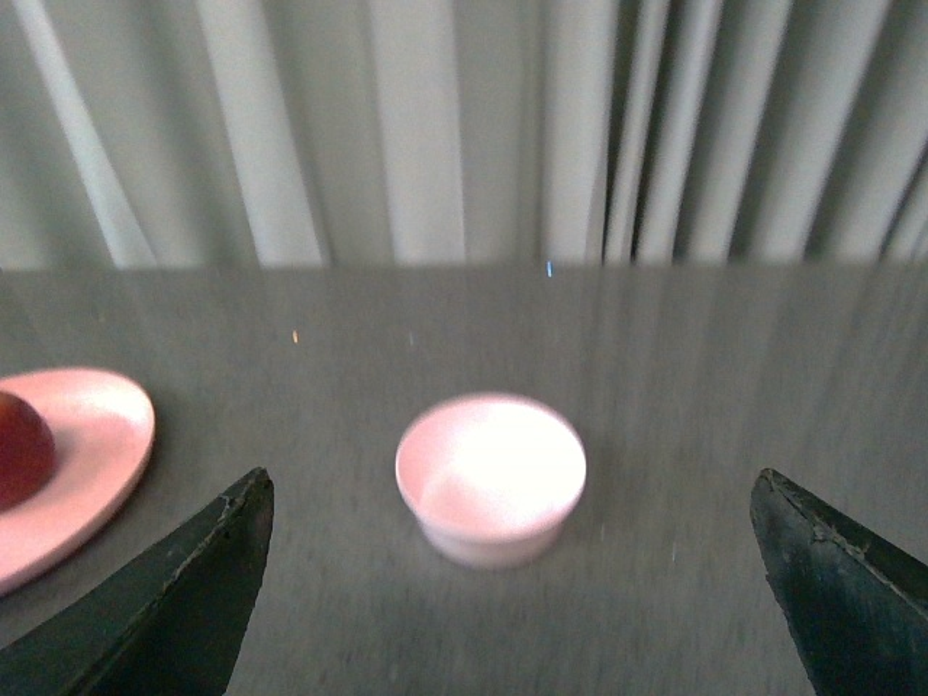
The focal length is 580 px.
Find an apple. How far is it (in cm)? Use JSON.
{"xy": [26, 442], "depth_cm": 38.8}
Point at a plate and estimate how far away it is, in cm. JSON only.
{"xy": [97, 413], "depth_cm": 47.0}
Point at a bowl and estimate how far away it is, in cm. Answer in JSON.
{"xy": [490, 464], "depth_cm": 42.5}
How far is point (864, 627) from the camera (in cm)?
7.5
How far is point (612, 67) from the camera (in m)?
0.561
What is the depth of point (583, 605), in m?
0.335
